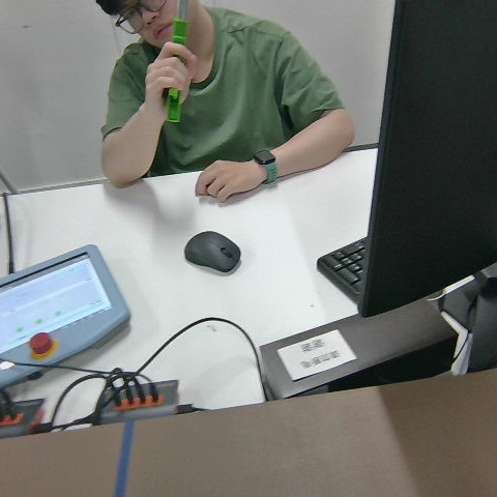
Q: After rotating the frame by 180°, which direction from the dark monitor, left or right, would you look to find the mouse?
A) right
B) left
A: A
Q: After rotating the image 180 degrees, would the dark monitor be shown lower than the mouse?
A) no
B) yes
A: B
